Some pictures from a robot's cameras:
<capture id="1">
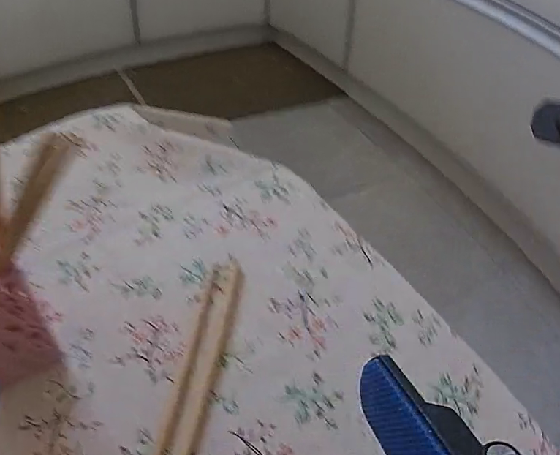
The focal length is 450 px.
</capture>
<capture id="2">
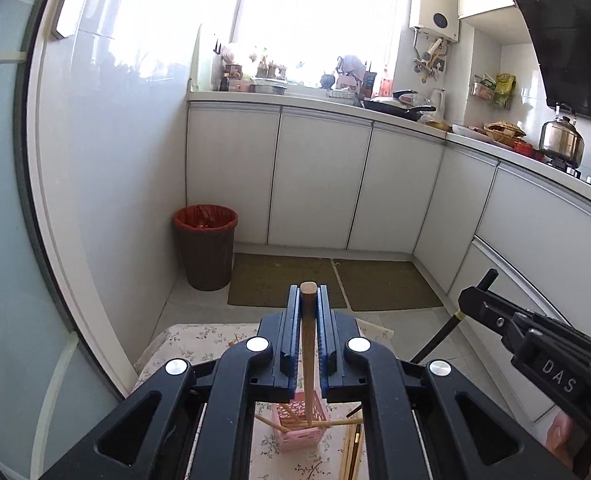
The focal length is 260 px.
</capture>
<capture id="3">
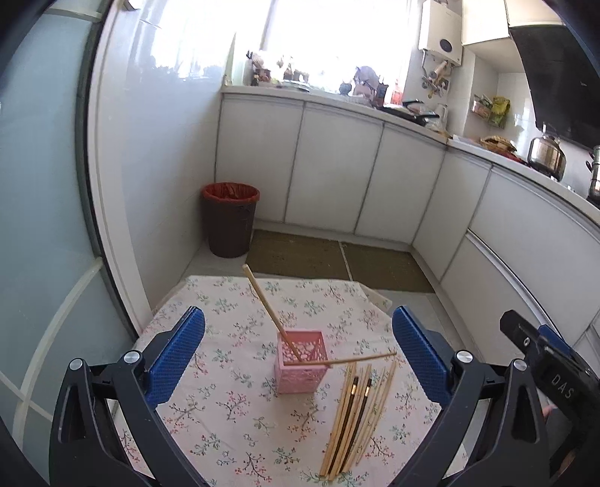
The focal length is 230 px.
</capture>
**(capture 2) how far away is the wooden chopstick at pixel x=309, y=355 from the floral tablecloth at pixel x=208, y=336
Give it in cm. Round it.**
Roughly 47cm.

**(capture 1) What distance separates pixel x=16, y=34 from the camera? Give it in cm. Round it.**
Close to 91cm.

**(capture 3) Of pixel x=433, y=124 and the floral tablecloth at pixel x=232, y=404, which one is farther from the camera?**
Pixel x=433, y=124, it's more distant.

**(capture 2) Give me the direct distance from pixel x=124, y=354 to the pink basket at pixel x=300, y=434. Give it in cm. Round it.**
About 35cm.

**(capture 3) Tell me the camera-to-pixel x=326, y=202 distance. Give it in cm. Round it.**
Pixel x=326, y=202 sits about 120cm away.

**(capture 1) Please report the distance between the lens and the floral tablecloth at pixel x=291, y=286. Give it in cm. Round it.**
The camera is 36cm from the floral tablecloth at pixel x=291, y=286.

